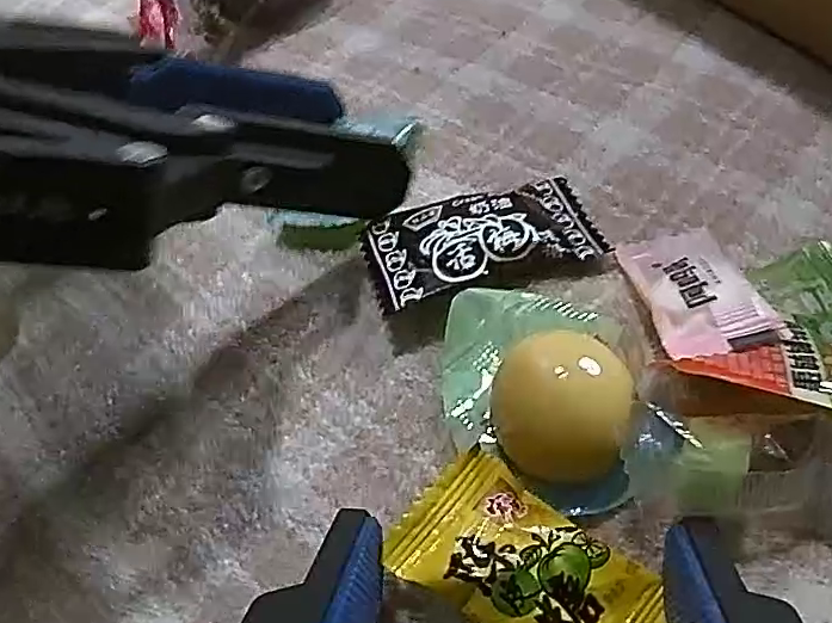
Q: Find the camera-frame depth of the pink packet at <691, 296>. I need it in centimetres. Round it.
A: about 14 cm
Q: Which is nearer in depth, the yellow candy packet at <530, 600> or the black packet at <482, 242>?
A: the yellow candy packet
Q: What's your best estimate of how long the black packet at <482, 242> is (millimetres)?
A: about 50 mm
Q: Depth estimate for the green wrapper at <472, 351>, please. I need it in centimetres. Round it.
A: about 15 cm
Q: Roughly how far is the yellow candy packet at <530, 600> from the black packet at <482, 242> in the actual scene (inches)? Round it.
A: about 3 in
